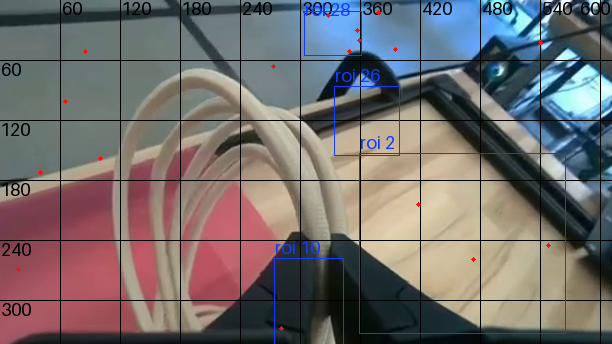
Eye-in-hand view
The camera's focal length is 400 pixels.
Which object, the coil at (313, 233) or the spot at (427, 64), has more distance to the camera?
the spot at (427, 64)
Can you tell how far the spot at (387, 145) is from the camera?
0.53 metres
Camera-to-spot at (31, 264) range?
0.26 metres
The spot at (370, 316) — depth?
0.07 metres
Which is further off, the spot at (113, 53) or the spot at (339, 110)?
the spot at (113, 53)
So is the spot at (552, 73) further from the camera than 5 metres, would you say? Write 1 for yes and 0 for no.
0
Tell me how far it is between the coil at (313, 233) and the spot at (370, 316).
0.04 metres
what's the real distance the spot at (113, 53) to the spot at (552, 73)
2.54 metres
